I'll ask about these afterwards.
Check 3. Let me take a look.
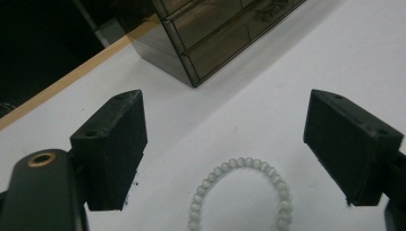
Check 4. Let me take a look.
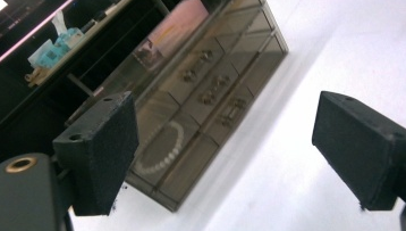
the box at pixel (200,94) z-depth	23.9 cm
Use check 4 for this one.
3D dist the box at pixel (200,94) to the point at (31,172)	18.3 cm
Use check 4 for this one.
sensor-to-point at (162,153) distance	22.5 cm
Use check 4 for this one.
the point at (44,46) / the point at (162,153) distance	117.9 cm
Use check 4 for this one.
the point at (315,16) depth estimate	32.8 cm
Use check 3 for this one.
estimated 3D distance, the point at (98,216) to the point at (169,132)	8.3 cm
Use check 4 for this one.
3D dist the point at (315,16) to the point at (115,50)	151.4 cm
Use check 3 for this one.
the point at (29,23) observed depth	133.5 cm
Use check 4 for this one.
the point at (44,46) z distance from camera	113.5 cm
